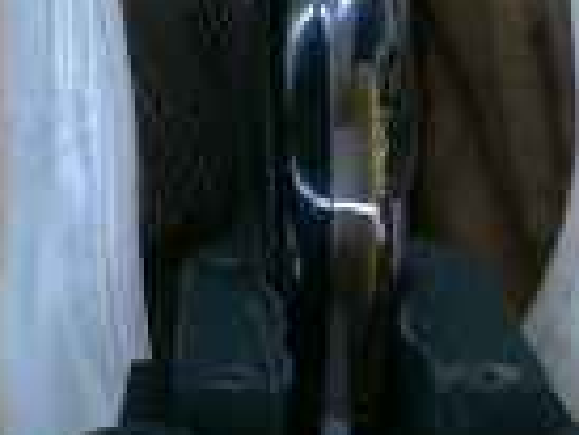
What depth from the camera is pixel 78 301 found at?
0.12 metres

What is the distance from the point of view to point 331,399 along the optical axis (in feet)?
0.28

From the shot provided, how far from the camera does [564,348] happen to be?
0.11 metres

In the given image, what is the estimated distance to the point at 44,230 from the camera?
0.12m

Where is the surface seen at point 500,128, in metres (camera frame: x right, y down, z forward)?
(0.031, -0.013, 0.140)

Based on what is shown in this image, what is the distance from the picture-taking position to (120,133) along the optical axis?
0.376 ft

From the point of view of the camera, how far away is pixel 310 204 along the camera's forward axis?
3.36 inches

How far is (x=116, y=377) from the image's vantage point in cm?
11.5

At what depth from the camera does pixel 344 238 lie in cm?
8.5

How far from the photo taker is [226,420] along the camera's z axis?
7.2 cm

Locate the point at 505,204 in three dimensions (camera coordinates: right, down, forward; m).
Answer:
(0.030, -0.002, 0.129)

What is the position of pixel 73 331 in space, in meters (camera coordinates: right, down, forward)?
(-0.028, 0.015, 0.118)
